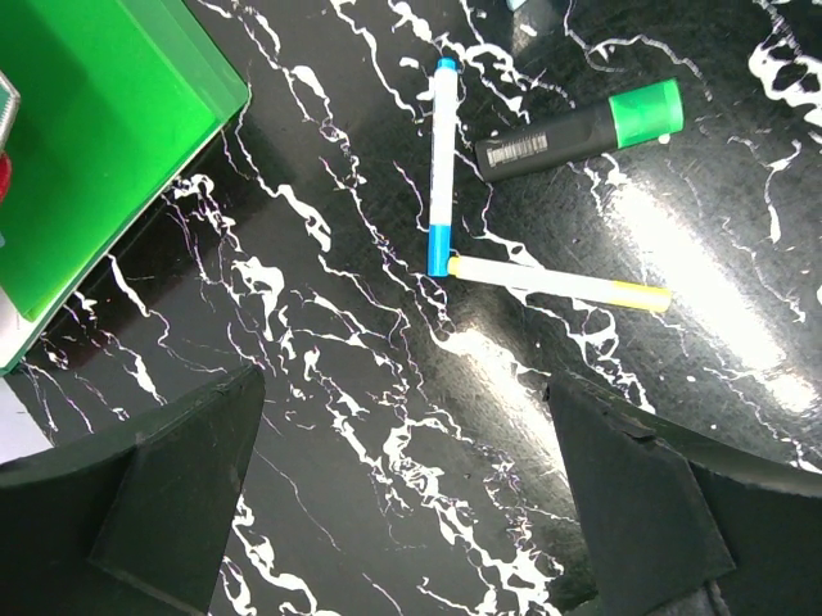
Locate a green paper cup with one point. This photo doesn't show any green paper cup.
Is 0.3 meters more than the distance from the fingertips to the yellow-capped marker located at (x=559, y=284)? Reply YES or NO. YES
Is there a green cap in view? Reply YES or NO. YES
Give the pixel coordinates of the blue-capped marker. (x=442, y=167)
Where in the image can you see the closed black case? I don't see a closed black case.
